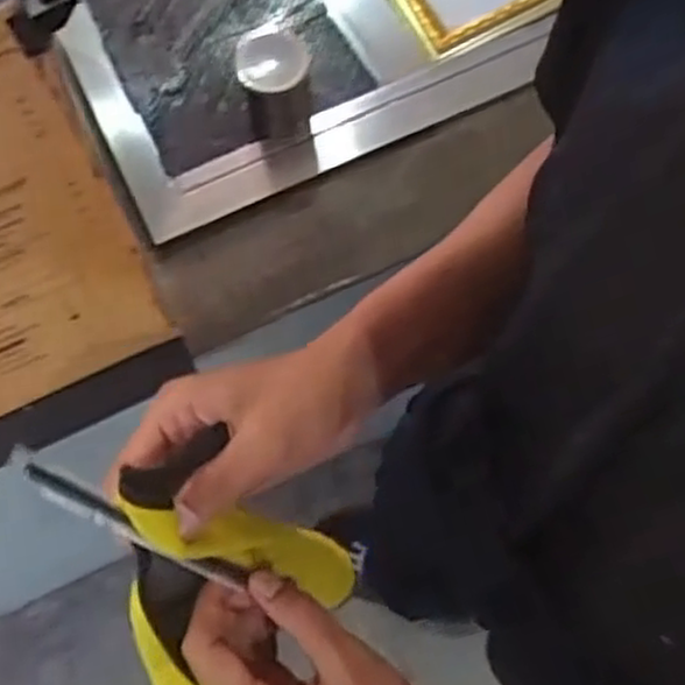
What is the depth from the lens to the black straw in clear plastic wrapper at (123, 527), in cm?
38.9
